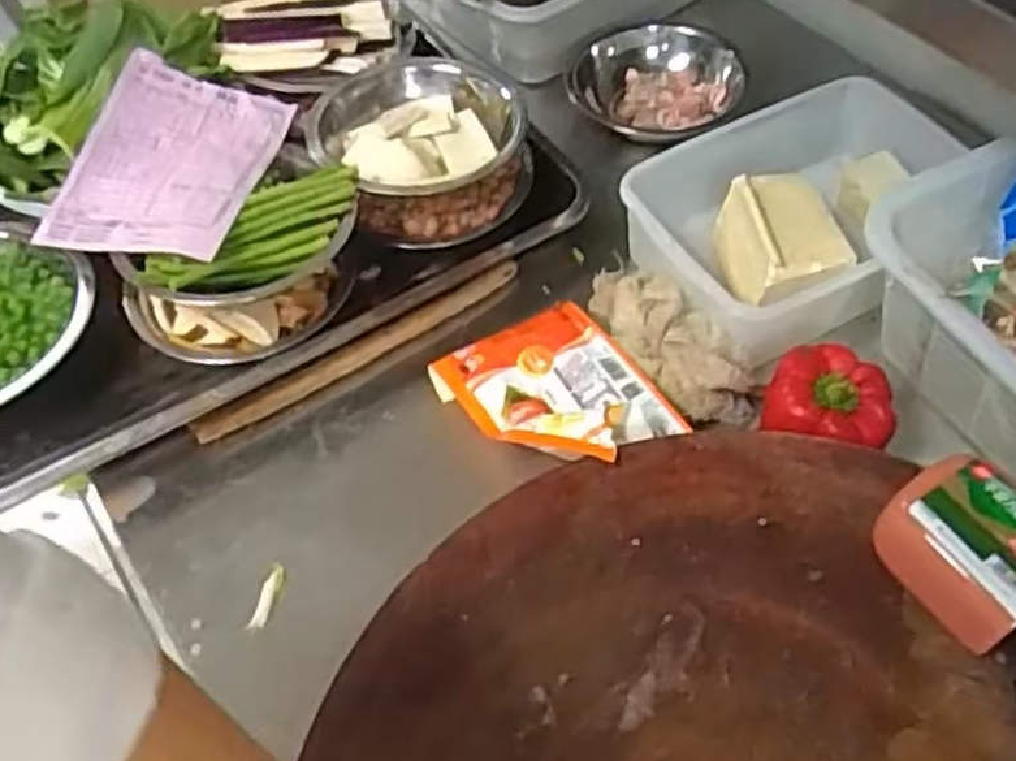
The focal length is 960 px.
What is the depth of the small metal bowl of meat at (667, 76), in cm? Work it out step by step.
Opposite edges: (564, 83), (745, 83)
Physical size ≈ 17.1 cm
Size in pixels = 745 - 564 = 181 px
Distance from the camera = focal length · physical size / size in pixels = 960 · 17.1 / 181 = 90.7 cm
